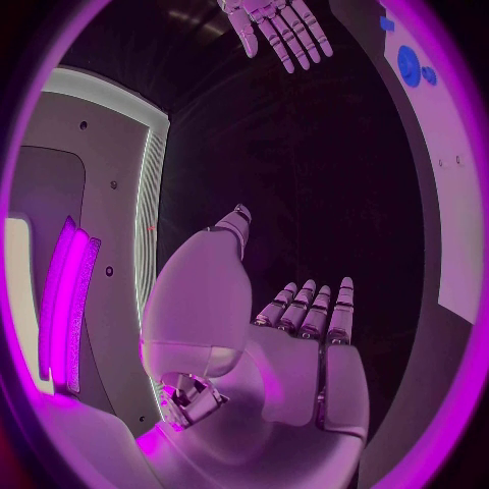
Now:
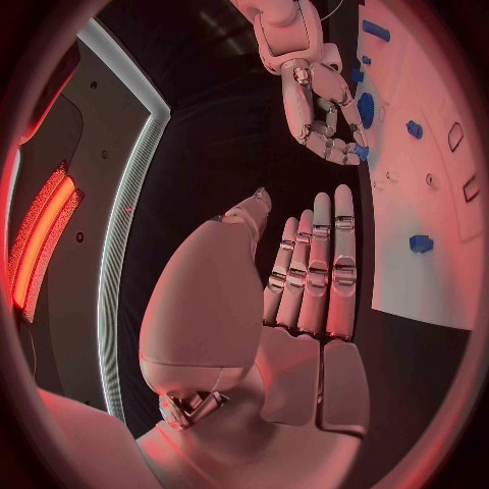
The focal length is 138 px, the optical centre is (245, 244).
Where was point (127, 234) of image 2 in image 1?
[155, 251]
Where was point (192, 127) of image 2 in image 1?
[194, 125]
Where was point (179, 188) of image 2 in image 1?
[197, 191]
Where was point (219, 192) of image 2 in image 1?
[239, 182]
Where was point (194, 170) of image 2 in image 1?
[207, 168]
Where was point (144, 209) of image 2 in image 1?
[165, 222]
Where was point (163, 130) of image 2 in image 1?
[166, 139]
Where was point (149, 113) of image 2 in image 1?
[147, 128]
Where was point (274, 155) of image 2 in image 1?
[291, 126]
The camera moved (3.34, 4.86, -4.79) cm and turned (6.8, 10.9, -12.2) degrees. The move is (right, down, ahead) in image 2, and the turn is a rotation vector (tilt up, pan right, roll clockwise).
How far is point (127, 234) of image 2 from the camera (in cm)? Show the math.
Match in image 1: (155, 251)
Lens distortion: too large to triangulate
Estimated depth: about 98.8 cm
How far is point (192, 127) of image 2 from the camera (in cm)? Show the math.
Match in image 1: (194, 125)
Lens distortion: too large to triangulate
Estimated depth: about 104.9 cm
